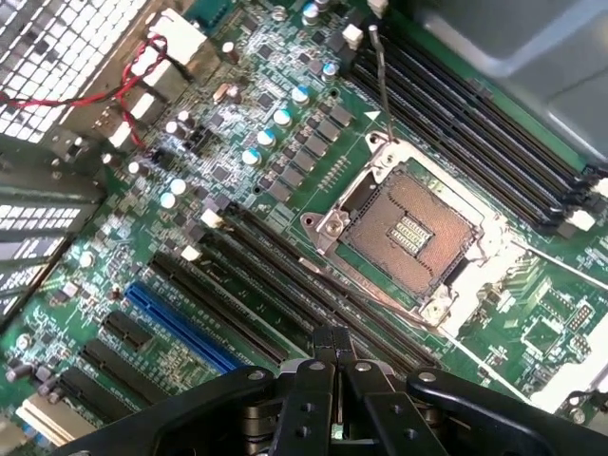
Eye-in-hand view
Q1. Which is nearer in depth, the spot at pixel x=118, y=58 or the spot at pixel x=123, y=436?
A. the spot at pixel x=123, y=436
B. the spot at pixel x=118, y=58
A1. A. the spot at pixel x=123, y=436

Q2. Which is nearer in depth, the spot at pixel x=243, y=17 or the spot at pixel x=604, y=123?
A. the spot at pixel x=243, y=17
B. the spot at pixel x=604, y=123
A2. B. the spot at pixel x=604, y=123

Q3. What's the z-distance of the spot at pixel x=55, y=300 from the camera?
A. 404 millimeters
B. 796 millimeters
C. 205 millimeters
A3. C. 205 millimeters

Q4. Compute the depth of the spot at pixel x=366, y=56 in camera coordinates.
A. 69 millimeters
B. 97 millimeters
C. 138 millimeters
D. 195 millimeters
A4. D. 195 millimeters

Q5. Camera-to-spot at pixel x=302, y=139 range?
A. 578 millimeters
B. 340 millimeters
C. 118 millimeters
D. 200 millimeters
A5. D. 200 millimeters

Q6. The spot at pixel x=118, y=58 to the spot at pixel x=55, y=300, how far?
A. 133 millimeters
B. 263 millimeters
A6. A. 133 millimeters

